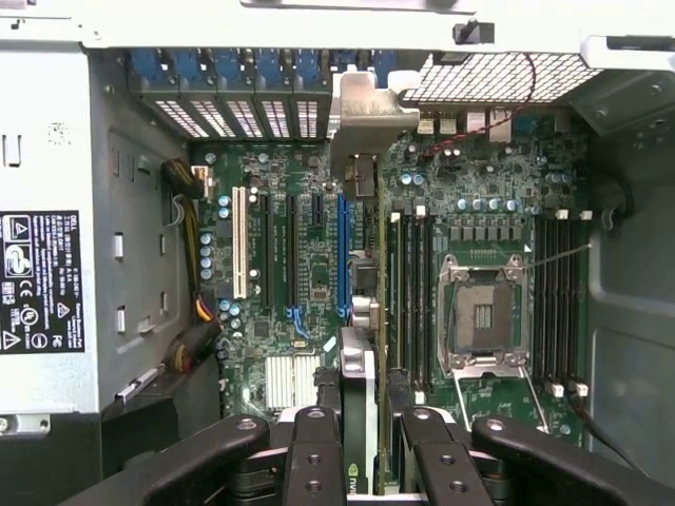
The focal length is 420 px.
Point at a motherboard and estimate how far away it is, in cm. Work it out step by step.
Position in the image: (483, 224)
Opposite edges: (203, 293), (584, 278)
Span in pixels = sqrt((584 - 203)^2 + (293 - 278)^2) = 381 px
Actual span ≈ 31.3 cm
Distance from the camera = focal length * actual span / span in pixels = 420 * 31.3 / 381 = 34.5 cm
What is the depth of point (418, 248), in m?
0.337
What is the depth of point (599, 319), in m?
0.339
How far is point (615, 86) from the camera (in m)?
0.251
